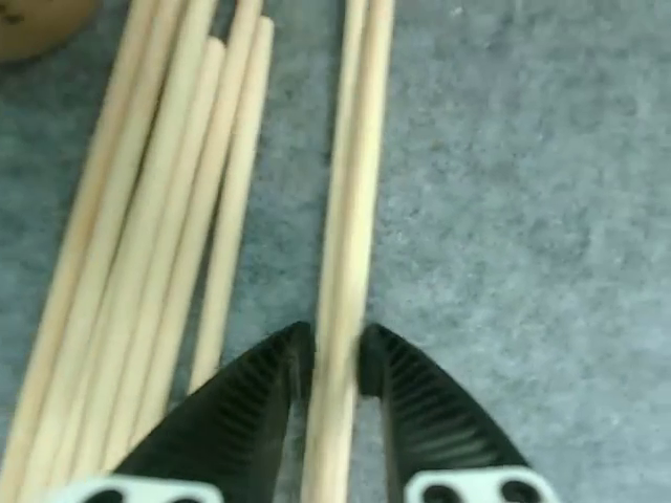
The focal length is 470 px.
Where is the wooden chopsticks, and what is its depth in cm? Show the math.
Position in the image: (351, 157)
Edges: (323, 249), (370, 253)
Apparent size = √((370 - 323)² + (253 - 249)²) = 47 px
True size ≈ 1.2 cm
Depth = focal length × true size / apparent size = 470 × 1.2 / 47 = 12.0 cm
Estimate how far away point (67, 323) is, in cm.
11.2
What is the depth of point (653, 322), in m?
0.128
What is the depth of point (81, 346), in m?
0.112
